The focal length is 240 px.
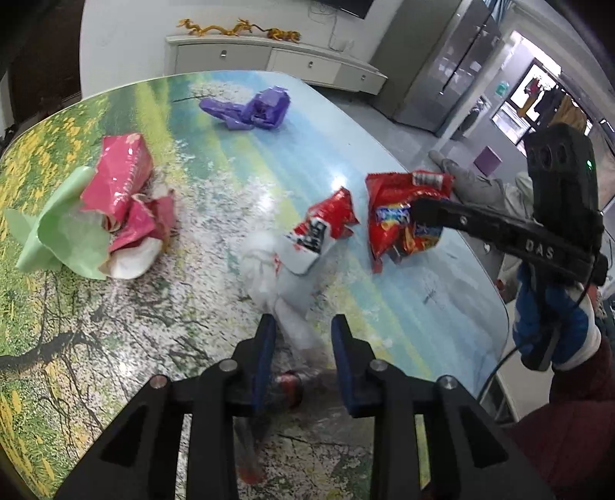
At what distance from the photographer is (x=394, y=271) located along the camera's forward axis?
19.0cm

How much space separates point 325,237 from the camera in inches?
5.02

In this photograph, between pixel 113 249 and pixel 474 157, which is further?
pixel 474 157

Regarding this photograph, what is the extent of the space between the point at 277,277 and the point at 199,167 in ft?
0.433

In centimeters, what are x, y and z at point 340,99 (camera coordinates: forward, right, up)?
(172.7, 32.1, 141.7)

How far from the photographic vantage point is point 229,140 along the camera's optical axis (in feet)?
0.704

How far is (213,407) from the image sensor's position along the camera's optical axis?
5.4 centimetres

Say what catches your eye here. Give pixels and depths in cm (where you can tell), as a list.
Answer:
- pink bag (123, 181): 11.7 cm
- green paper (58, 239)
- purple bag (254, 110): 21.1 cm

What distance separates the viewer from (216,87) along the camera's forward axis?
0.280m

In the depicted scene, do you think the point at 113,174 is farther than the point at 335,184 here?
No

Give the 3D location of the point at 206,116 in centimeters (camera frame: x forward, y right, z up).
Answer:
(23.0, -11.8, 17.2)

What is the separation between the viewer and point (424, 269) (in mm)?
203

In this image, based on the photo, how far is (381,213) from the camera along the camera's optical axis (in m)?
0.173

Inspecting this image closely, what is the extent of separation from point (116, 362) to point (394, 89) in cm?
244.7

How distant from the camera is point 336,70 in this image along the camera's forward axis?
1.398 m

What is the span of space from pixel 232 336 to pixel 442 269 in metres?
0.205

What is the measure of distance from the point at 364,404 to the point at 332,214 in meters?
0.107

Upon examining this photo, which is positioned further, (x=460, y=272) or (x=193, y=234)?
(x=460, y=272)
